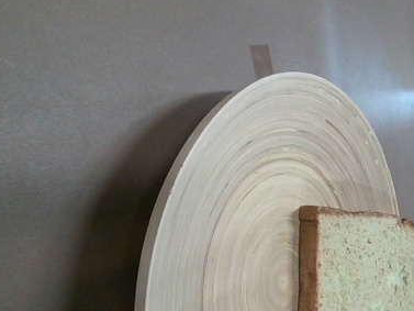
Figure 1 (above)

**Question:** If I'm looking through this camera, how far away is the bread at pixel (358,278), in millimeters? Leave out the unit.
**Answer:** 333

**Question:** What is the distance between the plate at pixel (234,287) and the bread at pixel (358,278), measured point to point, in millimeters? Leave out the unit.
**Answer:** 124

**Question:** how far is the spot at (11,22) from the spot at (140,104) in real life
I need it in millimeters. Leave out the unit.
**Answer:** 73

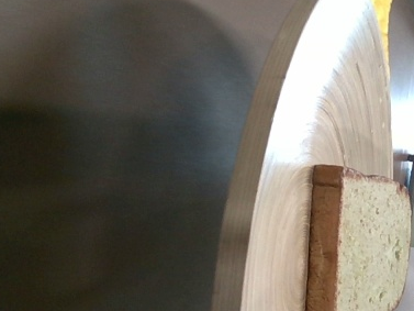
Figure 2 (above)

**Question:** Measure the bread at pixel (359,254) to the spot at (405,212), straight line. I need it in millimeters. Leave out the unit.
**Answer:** 69

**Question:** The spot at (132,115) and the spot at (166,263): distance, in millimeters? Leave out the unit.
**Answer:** 87

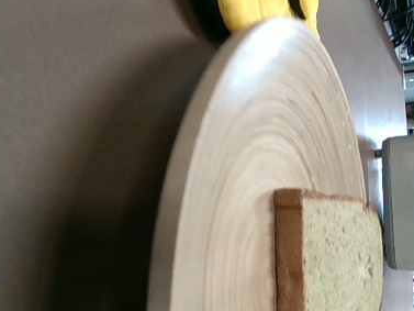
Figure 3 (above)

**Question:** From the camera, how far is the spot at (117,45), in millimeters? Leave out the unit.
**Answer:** 172

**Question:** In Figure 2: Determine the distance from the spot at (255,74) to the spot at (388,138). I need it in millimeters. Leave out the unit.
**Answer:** 106

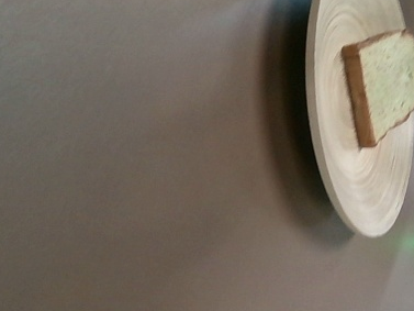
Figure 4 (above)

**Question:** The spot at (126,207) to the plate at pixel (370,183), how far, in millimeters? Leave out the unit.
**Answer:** 339

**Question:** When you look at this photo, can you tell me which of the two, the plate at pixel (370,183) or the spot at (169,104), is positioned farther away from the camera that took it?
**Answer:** plate at pixel (370,183)

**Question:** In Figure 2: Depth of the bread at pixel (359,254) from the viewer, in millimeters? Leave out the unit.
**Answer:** 239

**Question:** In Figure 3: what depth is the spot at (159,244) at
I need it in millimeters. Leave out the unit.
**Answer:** 118

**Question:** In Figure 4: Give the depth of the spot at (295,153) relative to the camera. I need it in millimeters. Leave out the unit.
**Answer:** 387

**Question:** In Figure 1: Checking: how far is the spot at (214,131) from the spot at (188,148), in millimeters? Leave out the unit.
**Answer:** 24

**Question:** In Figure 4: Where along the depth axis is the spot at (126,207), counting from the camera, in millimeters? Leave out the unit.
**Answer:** 238

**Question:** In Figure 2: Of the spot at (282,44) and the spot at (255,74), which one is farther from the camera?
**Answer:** spot at (255,74)

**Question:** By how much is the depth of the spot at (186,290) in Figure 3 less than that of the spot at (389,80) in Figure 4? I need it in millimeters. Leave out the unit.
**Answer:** 346

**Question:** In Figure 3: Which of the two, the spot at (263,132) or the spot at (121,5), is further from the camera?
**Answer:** spot at (263,132)

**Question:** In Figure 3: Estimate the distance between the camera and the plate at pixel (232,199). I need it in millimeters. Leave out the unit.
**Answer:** 201

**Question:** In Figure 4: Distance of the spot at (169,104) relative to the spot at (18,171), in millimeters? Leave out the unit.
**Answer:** 102

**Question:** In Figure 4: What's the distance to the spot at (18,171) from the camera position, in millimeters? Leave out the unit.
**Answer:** 196

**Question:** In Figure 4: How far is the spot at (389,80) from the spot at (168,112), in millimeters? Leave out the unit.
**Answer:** 334

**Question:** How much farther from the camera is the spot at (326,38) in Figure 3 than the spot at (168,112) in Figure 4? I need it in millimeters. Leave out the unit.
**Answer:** 205

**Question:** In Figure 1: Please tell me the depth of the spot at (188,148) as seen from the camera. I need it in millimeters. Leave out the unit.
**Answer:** 218

